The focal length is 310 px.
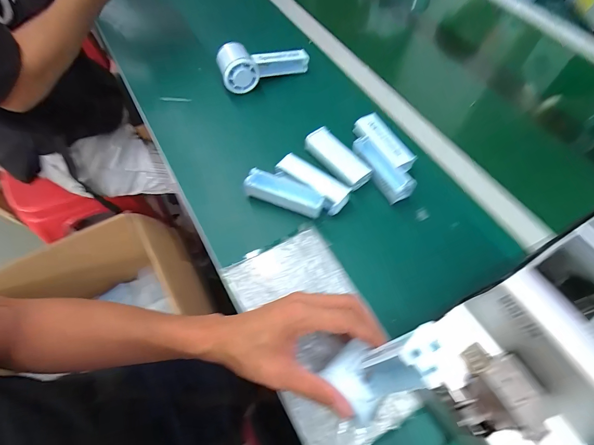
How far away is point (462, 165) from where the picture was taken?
22.08 inches

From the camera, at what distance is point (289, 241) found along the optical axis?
0.386m

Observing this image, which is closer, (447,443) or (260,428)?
(447,443)

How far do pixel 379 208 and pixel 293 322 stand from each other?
0.728 ft

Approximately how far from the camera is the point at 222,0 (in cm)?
72.5

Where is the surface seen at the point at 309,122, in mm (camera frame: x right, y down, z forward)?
(23, -191, 590)

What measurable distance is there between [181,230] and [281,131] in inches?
21.48

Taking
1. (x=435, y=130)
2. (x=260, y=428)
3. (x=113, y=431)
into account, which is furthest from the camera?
(x=260, y=428)

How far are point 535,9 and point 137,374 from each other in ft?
3.542

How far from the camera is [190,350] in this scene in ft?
0.961

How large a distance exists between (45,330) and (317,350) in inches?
10.46

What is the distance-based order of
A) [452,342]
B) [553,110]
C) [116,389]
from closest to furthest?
[452,342] < [116,389] < [553,110]

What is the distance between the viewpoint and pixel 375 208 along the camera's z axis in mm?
420

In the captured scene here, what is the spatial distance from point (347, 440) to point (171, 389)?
0.300 metres

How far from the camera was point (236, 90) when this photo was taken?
1.682 feet

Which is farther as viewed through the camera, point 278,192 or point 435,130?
point 435,130

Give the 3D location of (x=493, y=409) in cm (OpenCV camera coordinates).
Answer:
(14.8, 14.1, 23.1)

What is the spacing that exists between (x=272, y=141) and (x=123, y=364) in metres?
0.461

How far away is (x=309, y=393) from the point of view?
0.253 metres

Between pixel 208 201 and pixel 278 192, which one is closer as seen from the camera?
pixel 278 192

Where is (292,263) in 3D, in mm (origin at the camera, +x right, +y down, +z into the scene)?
(-5, 49, 370)

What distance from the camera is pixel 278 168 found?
421 mm

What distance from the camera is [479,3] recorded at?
1442mm
